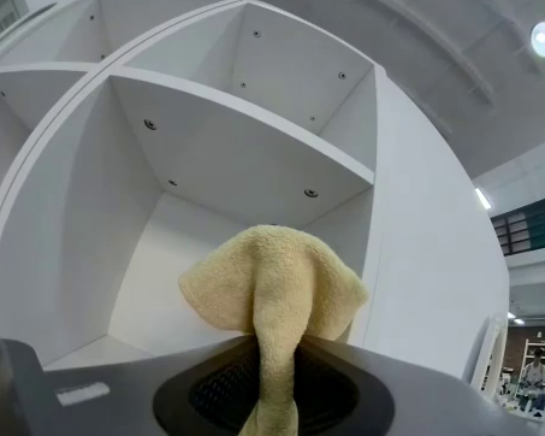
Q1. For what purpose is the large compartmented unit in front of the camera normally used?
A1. Storing or displaying items

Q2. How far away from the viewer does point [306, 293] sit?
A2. approx. 9.2 centimeters

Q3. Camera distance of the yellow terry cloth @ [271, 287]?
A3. approx. 9.2 centimeters

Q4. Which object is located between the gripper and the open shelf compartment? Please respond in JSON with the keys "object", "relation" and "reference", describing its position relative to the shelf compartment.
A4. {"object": "yellow cloth", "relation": "in front of", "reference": "shelf compartment"}

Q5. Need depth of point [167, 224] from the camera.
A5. approx. 31.5 centimeters

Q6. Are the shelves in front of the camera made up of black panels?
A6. No, the shelf panels are white.

